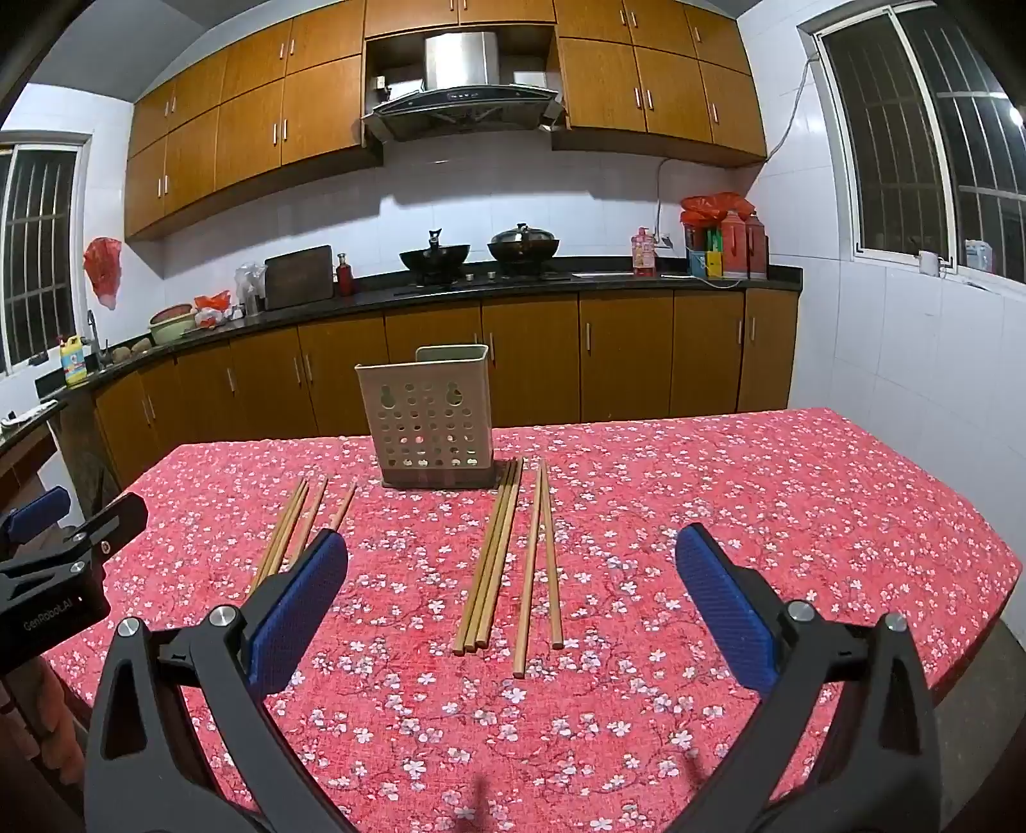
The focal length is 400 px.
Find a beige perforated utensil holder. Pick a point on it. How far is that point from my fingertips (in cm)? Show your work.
Where the fingertips would meet: at (515, 525), depth ~ 12.9 cm
Beige perforated utensil holder: at (429, 409), depth ~ 38.7 cm
Forward = object depth - fingertip depth = 38.7 - 12.9 = 25.8 cm
Right of the fingertips ~ -8.4 cm
Down from the fingertips ~ -4.4 cm
Distance = sqrt(forward**2 + right**2 + down**2) = sqrt(25.8**2 + (-8.4)**2 + (-4.4)**2) = 27.5 cm
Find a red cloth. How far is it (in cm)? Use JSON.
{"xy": [610, 733], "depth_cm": 16.4}
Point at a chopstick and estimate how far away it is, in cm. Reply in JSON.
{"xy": [539, 481], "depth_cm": 42.3}
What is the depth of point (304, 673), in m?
0.199
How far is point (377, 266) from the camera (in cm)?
186.2
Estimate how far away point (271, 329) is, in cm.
139.5
